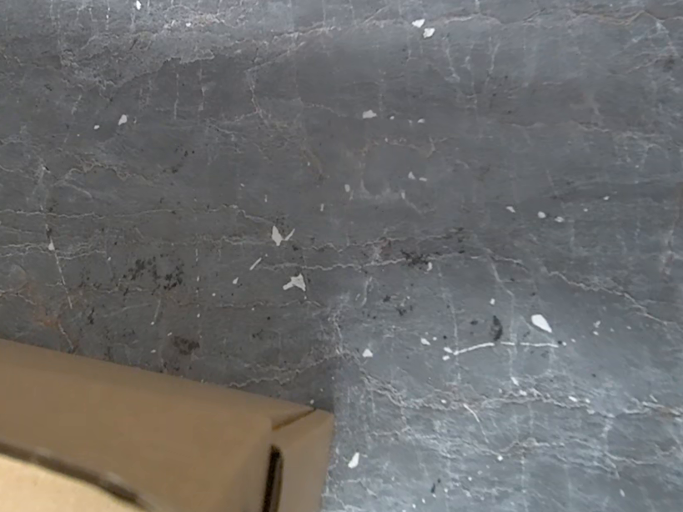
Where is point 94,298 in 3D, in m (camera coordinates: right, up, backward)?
(-0.134, -0.022, -0.284)

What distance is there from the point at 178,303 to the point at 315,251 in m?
0.075

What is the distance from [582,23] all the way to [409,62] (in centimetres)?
8.5

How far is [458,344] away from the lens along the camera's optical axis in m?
0.277

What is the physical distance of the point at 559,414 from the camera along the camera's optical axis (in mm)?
271

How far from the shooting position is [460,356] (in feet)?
0.905

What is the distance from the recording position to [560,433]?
0.270 meters

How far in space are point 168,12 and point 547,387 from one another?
27.0 centimetres

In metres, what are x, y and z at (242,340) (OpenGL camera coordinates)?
(-0.052, -0.039, -0.279)

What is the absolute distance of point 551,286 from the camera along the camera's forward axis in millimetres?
280

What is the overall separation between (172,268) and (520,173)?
0.179 metres

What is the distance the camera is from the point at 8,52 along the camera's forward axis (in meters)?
0.310

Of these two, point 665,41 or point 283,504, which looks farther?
point 665,41

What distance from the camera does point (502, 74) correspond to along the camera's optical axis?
0.298m

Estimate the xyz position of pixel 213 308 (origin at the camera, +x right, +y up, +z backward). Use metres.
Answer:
(-0.067, -0.025, -0.282)

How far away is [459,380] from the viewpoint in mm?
274

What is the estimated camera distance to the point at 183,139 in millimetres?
297

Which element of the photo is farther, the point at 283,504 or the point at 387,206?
the point at 387,206

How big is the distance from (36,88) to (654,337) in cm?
34.1

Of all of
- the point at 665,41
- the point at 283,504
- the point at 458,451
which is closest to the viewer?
the point at 283,504

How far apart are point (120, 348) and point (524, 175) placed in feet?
0.714

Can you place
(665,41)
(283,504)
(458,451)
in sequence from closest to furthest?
(283,504)
(458,451)
(665,41)
